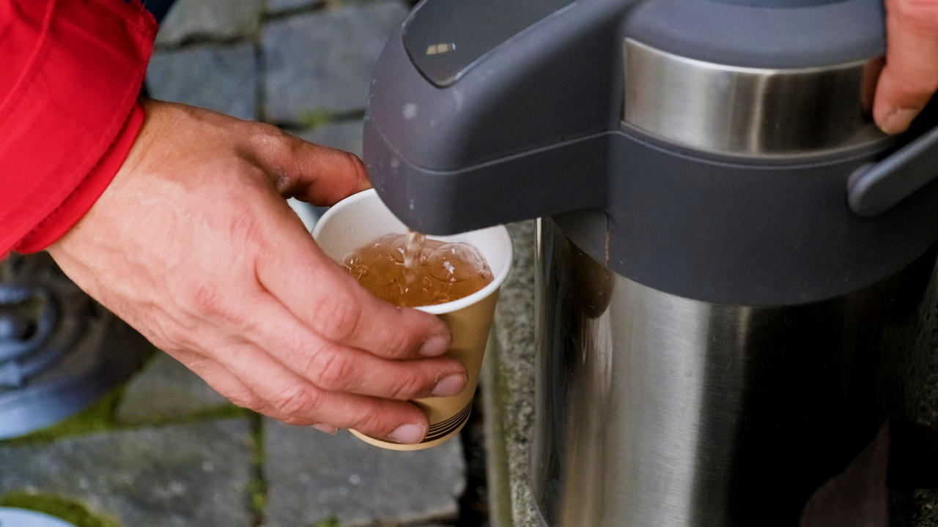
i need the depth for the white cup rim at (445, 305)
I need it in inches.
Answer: Approx. 19.8 in.
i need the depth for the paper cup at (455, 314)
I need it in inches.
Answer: Approx. 20.0 in.
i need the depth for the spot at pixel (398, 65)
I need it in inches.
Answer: Approx. 18.0 in.
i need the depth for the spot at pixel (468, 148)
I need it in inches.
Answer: Approx. 17.3 in.
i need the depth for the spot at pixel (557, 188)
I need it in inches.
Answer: Approx. 17.9 in.
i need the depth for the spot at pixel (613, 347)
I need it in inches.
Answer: Approx. 20.3 in.
